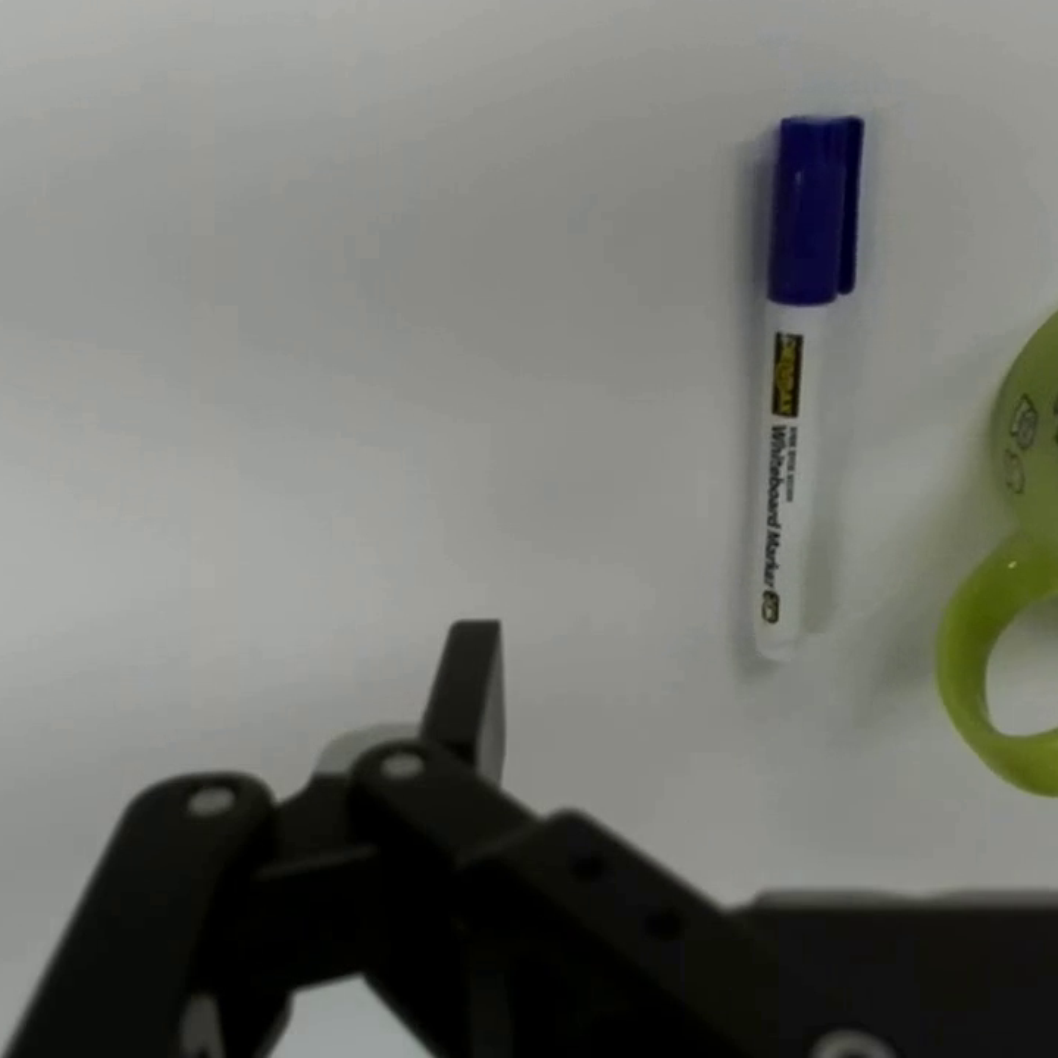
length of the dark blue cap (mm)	37
